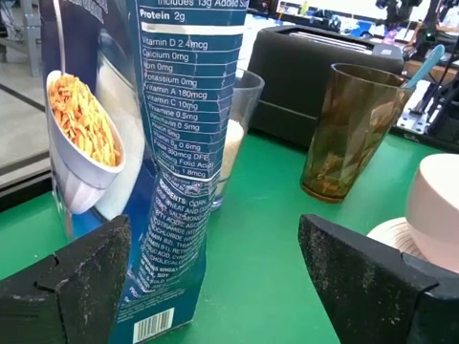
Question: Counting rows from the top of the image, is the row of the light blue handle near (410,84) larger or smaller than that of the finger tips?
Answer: smaller

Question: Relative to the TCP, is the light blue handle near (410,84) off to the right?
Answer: yep

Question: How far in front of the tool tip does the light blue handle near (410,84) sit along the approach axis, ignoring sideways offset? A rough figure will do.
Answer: 10 in

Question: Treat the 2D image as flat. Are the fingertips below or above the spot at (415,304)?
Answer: above

